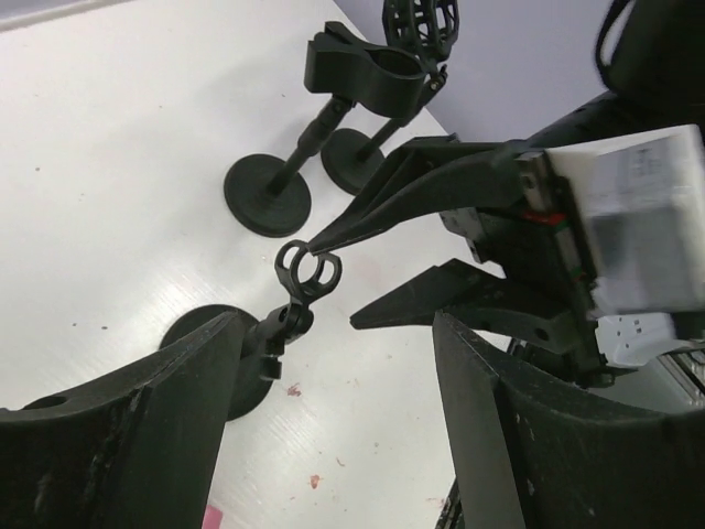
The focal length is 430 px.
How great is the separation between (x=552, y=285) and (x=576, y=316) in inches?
0.65

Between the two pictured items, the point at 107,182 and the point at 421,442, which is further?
the point at 421,442

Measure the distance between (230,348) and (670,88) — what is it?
0.203 metres

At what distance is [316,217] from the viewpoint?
1.860 feet

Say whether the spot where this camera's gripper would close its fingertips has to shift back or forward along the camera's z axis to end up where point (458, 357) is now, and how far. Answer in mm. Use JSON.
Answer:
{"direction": "back", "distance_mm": 34}

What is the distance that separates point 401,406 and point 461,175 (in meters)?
0.412

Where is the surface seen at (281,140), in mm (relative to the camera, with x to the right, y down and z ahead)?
(-100, -174, 582)

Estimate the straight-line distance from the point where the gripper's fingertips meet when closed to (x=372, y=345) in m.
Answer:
0.402

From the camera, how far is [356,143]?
0.637 meters

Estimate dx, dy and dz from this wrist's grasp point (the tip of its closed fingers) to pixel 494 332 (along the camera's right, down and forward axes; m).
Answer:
(0.076, 0.013, 0.068)

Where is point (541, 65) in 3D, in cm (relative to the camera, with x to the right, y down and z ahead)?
(30.5, -33.5, 70.1)

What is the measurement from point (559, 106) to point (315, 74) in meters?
0.540

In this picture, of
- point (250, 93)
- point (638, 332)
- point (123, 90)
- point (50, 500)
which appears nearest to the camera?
point (50, 500)

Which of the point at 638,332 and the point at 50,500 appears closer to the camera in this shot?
the point at 50,500

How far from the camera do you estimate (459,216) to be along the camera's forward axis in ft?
0.789

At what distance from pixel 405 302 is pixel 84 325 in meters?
0.302

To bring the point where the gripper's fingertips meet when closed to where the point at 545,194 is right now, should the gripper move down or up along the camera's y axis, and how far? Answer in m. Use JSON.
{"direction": "up", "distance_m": 0.049}

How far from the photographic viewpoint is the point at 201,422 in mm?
111

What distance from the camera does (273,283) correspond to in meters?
0.498

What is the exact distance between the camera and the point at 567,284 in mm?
181

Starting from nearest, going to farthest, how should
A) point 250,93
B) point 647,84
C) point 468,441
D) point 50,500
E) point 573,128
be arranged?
point 50,500 < point 468,441 < point 647,84 < point 573,128 < point 250,93

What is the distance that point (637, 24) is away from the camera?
0.572ft

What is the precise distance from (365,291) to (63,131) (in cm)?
37.6

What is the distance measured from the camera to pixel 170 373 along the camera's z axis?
9.3cm

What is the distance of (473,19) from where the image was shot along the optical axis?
0.707 metres

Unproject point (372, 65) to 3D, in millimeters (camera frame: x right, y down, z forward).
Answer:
(14, -163, 344)

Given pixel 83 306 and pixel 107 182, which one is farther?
pixel 107 182
